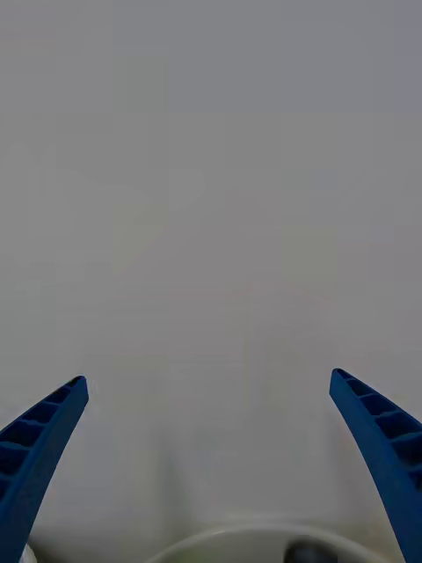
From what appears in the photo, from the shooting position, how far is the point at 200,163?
0.900ft

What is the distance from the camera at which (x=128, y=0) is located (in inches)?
11.84
